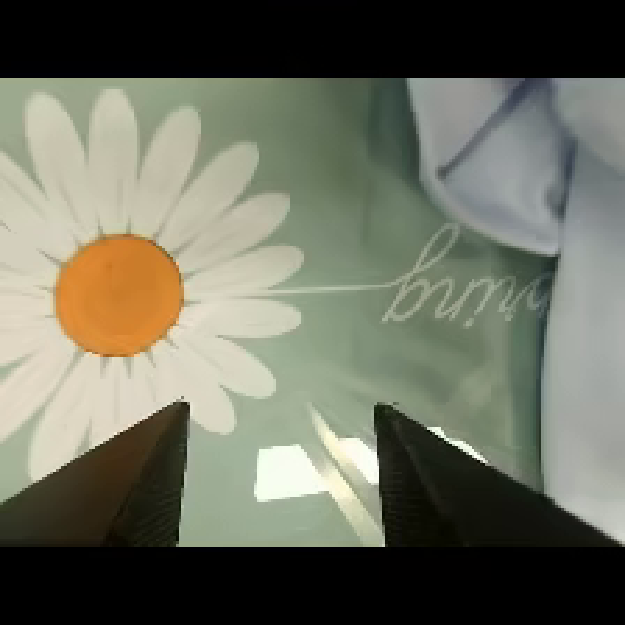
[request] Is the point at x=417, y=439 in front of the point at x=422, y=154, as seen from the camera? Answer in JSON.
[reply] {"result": true}
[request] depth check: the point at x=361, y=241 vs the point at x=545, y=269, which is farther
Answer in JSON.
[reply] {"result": "point at x=545, y=269"}
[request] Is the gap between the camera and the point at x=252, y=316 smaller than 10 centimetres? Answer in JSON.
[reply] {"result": false}
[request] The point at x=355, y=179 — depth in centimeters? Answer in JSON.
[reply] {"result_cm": 22.6}
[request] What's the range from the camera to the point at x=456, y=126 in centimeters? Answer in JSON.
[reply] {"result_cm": 23.7}
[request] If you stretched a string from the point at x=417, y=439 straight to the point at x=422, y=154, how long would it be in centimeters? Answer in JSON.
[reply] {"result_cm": 15.6}
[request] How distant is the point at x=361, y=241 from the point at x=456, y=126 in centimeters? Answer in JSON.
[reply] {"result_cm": 5.4}
